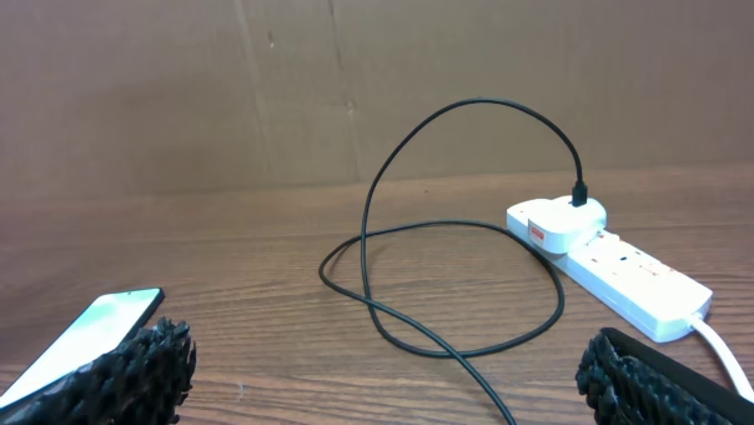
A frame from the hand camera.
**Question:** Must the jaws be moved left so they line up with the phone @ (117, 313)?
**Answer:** Yes.

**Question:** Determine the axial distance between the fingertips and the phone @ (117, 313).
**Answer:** 24.9 centimeters.

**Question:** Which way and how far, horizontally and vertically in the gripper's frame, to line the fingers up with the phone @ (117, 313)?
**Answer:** Left: 28.4 centimeters; down: 20.5 centimeters.

